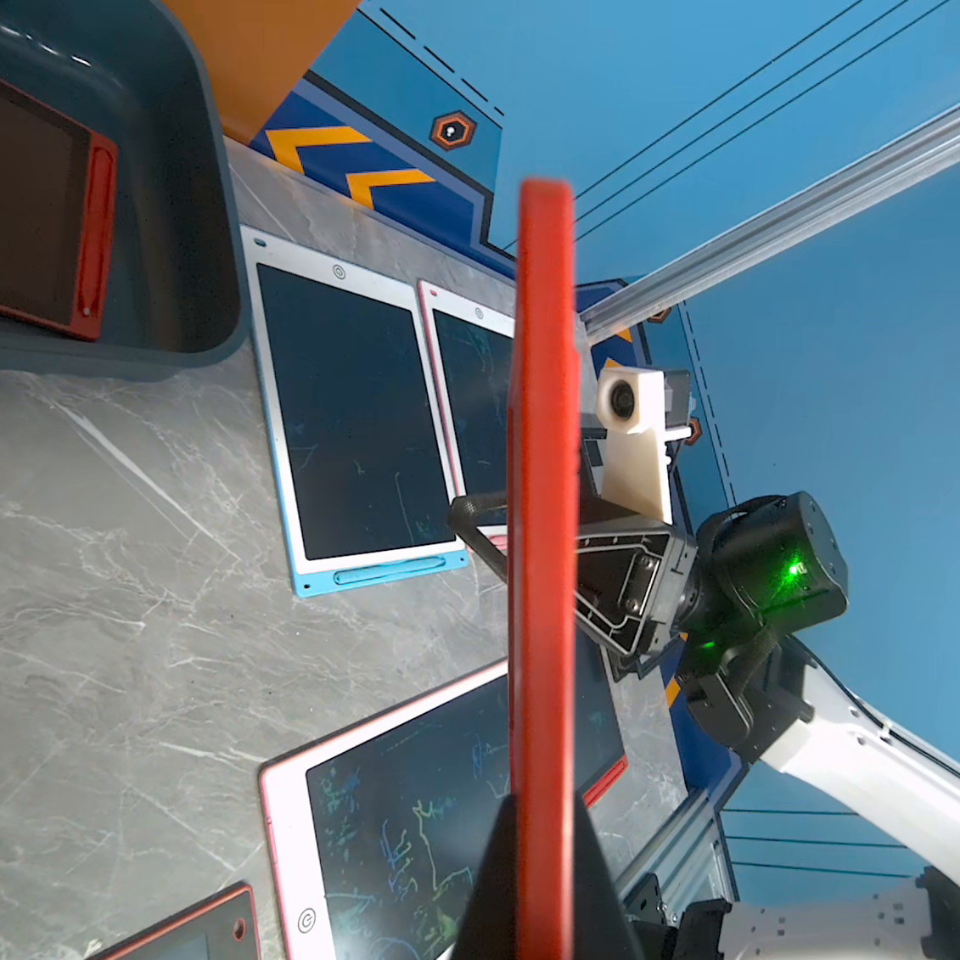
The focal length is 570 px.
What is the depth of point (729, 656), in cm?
37.0
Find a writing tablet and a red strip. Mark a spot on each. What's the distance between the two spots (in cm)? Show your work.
Writing tablet: pixel (356, 433), depth ≈ 50.0 cm
Red strip: pixel (542, 440), depth ≈ 5.6 cm
Offset across the image ≈ 17.3 cm
Depth offset = 50.0 − 5.6 = 44.4 cm
Total distance = √(offset across the image² + depth offset²) = √(17.3² + 44.4²) = 47.7 cm
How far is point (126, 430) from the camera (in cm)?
35.8
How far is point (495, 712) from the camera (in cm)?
55.2
